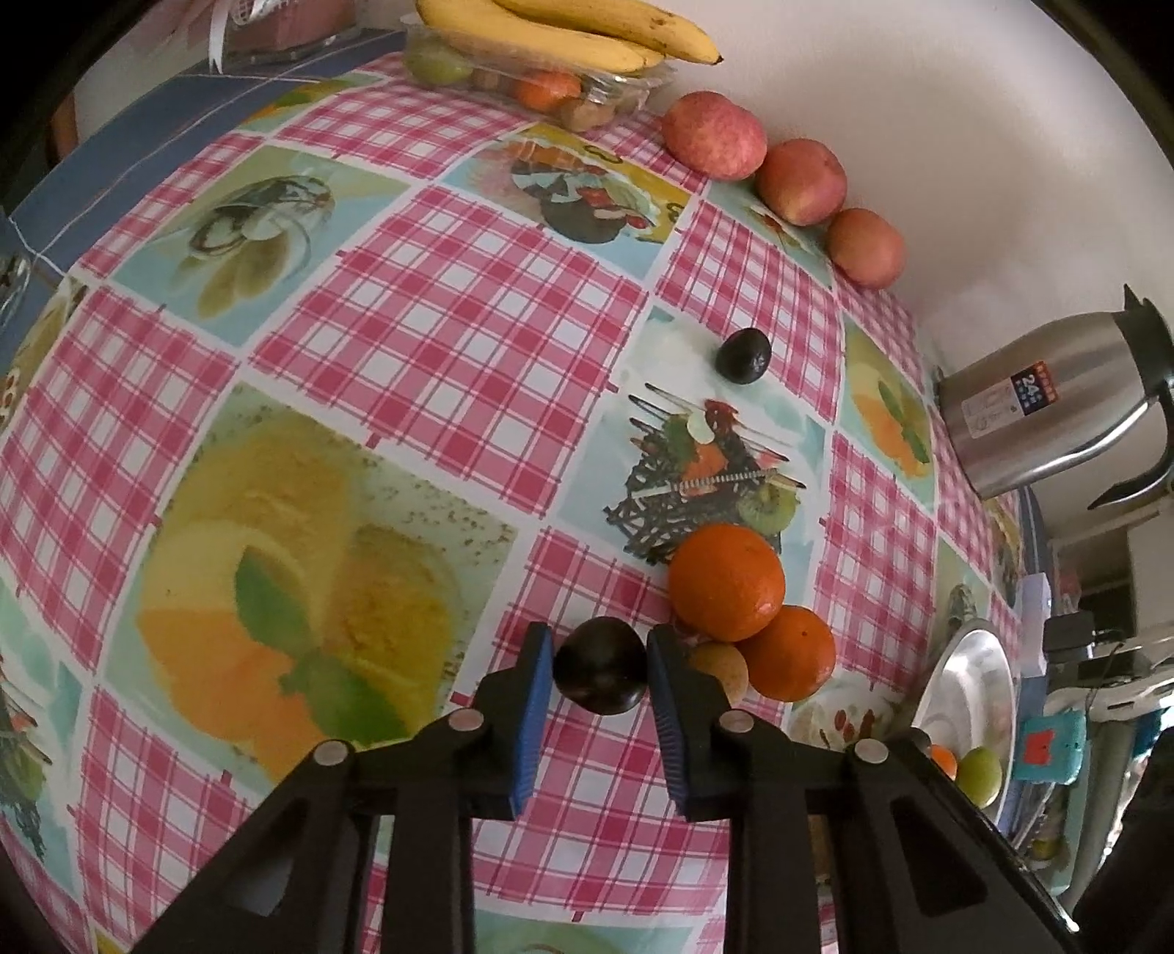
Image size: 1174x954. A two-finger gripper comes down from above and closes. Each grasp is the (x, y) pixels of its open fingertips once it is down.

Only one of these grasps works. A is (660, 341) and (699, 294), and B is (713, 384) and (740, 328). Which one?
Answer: B

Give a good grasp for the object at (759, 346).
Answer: [[707, 326], [768, 399]]

